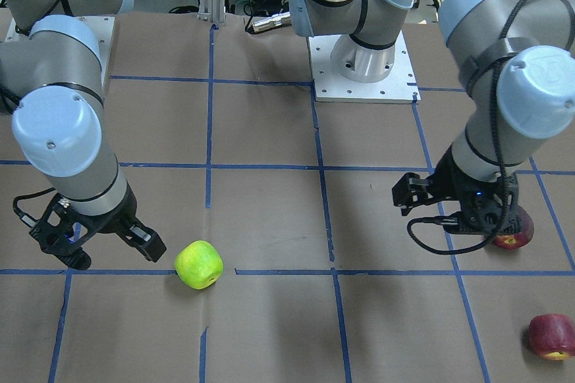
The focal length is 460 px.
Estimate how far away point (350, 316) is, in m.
0.827
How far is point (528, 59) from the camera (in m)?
0.424
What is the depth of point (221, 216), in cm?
91.3
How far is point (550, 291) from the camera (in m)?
0.868
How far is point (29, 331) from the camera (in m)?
0.786
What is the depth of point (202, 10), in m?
1.163
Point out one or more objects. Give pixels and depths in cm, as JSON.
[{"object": "silver metal cylinder", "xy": [270, 22], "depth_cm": 117.5}]
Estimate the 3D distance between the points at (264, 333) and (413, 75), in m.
0.744
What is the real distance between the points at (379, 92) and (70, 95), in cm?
82.2
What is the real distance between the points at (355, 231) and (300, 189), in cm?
14.1
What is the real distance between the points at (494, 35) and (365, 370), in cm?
55.4
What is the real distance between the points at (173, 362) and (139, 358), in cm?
5.7
